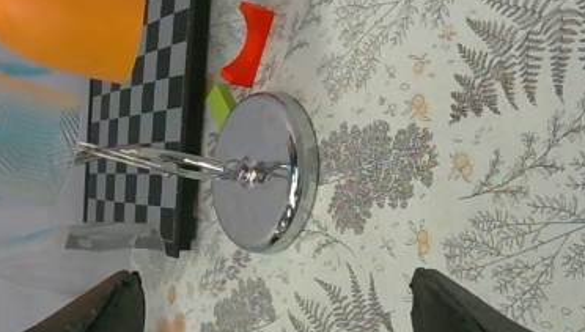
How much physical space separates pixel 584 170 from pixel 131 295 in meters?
0.317

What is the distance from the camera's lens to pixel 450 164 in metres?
0.459

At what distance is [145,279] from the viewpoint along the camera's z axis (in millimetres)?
825

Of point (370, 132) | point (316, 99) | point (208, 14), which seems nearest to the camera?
point (370, 132)

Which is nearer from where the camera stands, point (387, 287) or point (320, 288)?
point (387, 287)

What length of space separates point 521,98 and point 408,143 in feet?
0.314

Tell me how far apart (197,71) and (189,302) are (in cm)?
24.9

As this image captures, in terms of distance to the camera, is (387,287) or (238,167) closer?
(387,287)

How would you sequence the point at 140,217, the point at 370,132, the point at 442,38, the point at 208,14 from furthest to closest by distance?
the point at 140,217 > the point at 208,14 > the point at 370,132 > the point at 442,38

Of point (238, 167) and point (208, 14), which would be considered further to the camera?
point (208, 14)

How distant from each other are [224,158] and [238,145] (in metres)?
0.022

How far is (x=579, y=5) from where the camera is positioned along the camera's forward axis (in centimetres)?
39.3

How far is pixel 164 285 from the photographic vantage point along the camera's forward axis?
2.567 feet

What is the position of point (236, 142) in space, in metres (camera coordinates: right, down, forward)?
(-0.053, -0.021, 0.639)

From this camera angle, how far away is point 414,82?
0.492 meters

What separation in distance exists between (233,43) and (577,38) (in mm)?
380

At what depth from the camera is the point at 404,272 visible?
19.05 inches

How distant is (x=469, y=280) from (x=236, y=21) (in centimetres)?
37.7

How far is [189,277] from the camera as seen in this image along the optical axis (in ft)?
2.418

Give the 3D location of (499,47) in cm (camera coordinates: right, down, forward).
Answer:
(13.0, -7.4, 43.6)

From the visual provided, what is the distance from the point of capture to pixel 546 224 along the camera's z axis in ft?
1.304

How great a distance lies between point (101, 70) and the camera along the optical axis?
0.452 metres

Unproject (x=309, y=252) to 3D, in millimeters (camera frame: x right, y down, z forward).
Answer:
(13, 74, 574)
